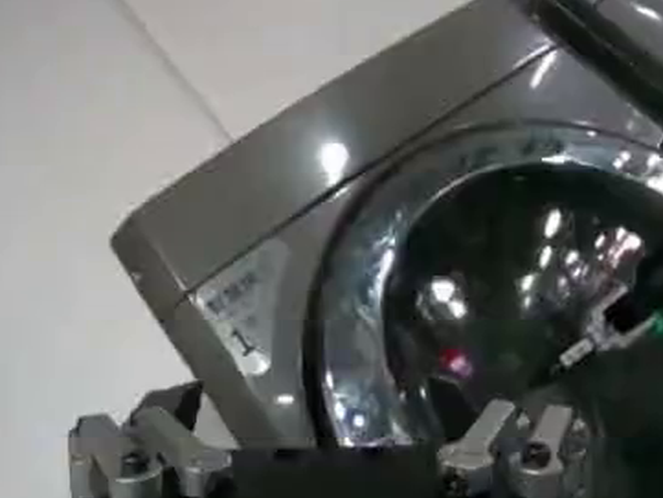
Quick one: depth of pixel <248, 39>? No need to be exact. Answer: 6ft
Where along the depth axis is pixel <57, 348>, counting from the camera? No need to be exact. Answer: 5ft
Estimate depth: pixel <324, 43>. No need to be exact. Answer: 6ft
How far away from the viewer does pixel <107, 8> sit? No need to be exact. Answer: 6ft
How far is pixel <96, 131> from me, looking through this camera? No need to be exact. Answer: 6ft
